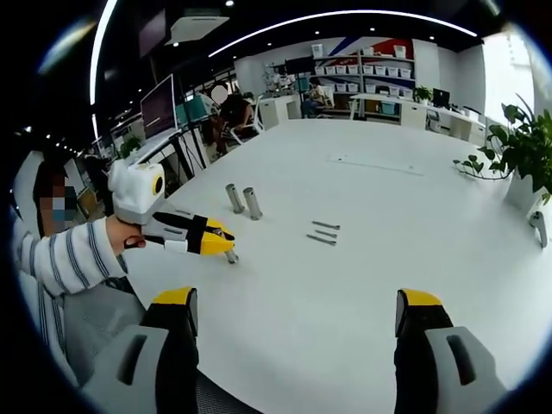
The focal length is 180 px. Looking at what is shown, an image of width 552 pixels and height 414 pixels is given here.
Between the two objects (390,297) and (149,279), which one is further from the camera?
(149,279)

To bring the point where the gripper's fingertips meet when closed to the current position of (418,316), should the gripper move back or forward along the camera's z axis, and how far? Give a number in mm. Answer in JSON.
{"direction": "back", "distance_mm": 65}

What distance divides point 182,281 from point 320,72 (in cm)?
600.8

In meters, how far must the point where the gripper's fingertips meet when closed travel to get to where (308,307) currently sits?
0.111

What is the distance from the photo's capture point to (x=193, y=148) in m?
1.873

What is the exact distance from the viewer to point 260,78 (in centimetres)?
472.5

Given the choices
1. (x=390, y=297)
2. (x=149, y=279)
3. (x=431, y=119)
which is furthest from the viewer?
(x=431, y=119)

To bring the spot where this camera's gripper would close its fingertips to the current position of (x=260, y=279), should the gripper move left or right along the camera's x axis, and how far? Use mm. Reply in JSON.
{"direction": "left", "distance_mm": 43}

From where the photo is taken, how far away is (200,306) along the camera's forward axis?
229 millimetres

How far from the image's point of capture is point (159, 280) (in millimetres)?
271

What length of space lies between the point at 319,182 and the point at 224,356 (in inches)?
16.02

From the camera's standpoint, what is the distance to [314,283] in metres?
0.241

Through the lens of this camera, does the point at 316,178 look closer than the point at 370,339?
No

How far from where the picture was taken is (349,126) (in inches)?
32.69

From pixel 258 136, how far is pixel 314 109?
145.10 inches

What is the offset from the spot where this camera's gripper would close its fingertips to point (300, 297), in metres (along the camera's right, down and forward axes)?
(0.014, 0.055, 0.101)

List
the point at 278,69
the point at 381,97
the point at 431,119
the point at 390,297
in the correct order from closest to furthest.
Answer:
the point at 390,297 → the point at 381,97 → the point at 431,119 → the point at 278,69

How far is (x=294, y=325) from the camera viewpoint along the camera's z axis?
0.196 metres

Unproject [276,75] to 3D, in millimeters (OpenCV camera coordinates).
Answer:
(-299, -3839, 4137)

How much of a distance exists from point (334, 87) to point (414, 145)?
5.217m

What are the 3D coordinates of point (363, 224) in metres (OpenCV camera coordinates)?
(0.138, 0.024, 0.310)

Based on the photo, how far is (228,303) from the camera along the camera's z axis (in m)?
0.232

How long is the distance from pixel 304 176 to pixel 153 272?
43.1 cm

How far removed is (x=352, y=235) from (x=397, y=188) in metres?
0.194

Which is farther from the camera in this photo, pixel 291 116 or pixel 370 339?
pixel 291 116

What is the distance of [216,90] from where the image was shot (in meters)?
1.735

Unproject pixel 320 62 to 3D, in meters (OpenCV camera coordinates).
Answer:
(0.996, -4.438, 4.063)
